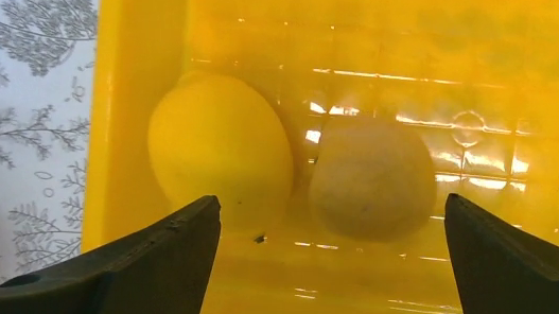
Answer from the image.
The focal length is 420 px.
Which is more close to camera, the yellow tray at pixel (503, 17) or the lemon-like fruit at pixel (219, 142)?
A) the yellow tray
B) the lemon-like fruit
B

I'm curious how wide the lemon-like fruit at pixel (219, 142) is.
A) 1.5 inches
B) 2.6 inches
B

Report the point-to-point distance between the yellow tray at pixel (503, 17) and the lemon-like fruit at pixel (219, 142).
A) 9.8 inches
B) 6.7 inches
B

